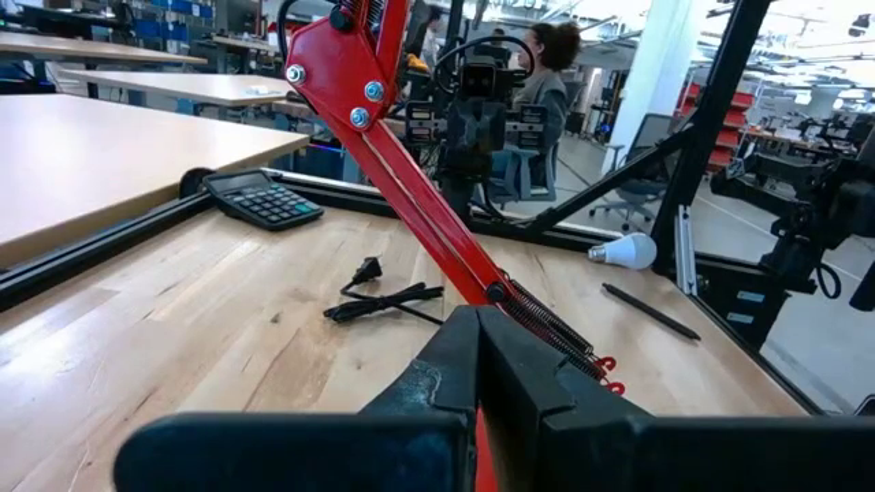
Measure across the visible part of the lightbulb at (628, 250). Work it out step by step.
Physical size ≈ 10.4 cm
Opposite edges: (588, 250), (655, 250)
Size in pixels = 655 - 588 = 67 px
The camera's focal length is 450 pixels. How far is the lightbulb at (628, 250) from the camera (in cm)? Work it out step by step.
Depth = focal length * physical size / size in pixels = 450 * 10.4 / 67 = 69.9 cm
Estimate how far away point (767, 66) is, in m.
4.538
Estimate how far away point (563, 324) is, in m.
0.256
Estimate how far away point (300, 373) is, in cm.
36.4
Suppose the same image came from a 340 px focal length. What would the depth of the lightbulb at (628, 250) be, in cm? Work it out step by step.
Depth = focal length * physical size / size in pixels = 340 * 10.4 / 67 = 52.8 cm
